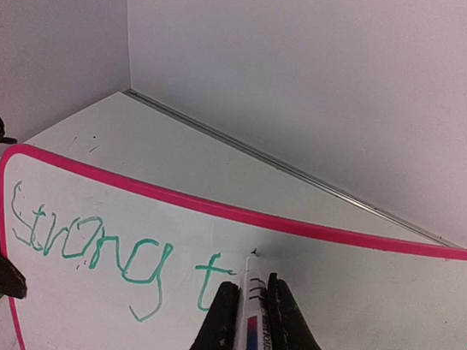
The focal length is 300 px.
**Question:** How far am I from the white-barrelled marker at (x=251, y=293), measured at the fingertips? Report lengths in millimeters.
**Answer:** around 13 mm

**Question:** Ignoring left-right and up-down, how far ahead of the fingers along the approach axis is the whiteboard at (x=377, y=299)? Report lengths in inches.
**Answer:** around 1.2 in

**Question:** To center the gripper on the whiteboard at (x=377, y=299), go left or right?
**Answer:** right

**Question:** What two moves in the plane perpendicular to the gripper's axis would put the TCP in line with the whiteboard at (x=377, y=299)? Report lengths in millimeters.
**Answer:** right by 73 mm and down by 61 mm

